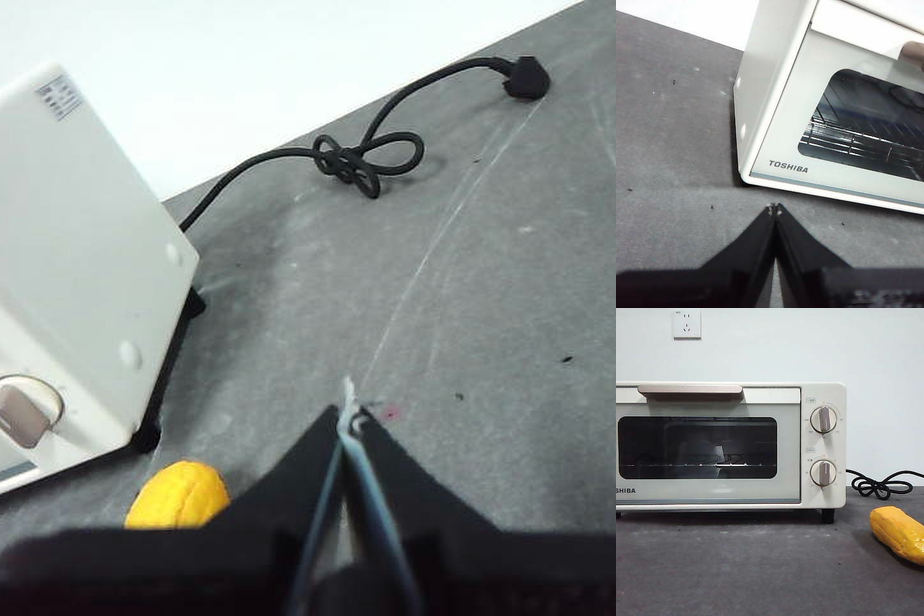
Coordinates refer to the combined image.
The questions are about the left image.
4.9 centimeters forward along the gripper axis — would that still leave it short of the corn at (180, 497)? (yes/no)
yes
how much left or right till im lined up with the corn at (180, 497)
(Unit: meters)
The left-right offset of the corn at (180, 497) with respect to the end effector is 0.075 meters left.
